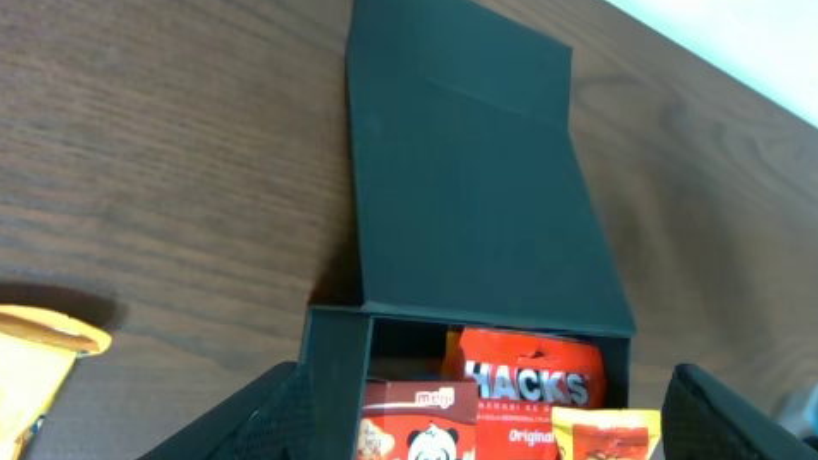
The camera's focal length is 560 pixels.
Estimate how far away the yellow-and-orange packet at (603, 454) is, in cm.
33.3
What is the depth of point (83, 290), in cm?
26.8
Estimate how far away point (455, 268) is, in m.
0.31
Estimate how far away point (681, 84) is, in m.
0.59
